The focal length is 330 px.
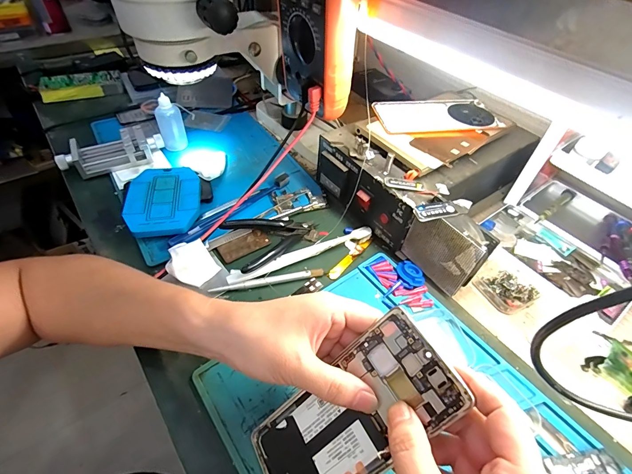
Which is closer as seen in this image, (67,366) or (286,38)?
(286,38)

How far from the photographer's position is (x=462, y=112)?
449 millimetres

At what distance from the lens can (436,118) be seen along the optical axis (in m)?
0.432

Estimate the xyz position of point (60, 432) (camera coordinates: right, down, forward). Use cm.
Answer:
(-71.2, 54.4, 92.8)

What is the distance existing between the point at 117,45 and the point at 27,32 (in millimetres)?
170

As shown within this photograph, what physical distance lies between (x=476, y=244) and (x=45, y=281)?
1.299ft

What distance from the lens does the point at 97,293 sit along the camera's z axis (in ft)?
0.916

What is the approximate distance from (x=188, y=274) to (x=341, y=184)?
21.3 cm

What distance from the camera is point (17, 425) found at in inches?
35.62

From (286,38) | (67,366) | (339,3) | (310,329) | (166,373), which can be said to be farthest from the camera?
(67,366)

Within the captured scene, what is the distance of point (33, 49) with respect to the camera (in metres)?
0.702

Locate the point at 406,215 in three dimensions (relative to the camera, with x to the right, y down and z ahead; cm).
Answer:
(9.9, -2.3, 36.5)

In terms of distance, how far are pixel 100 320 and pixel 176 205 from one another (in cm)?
17.8

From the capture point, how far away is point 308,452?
23.9 centimetres

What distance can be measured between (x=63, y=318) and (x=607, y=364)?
20.07 inches

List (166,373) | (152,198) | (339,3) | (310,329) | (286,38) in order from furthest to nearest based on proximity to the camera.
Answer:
(152,198)
(286,38)
(166,373)
(339,3)
(310,329)

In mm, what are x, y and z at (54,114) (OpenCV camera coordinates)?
(-462, -216, 587)

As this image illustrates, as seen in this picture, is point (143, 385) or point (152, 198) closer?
point (152, 198)

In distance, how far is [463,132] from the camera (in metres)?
0.415

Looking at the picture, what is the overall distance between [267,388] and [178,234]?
0.690ft

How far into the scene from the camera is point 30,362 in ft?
3.181

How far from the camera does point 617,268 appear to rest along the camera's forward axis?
1.321 ft

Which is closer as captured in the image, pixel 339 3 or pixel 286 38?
pixel 339 3
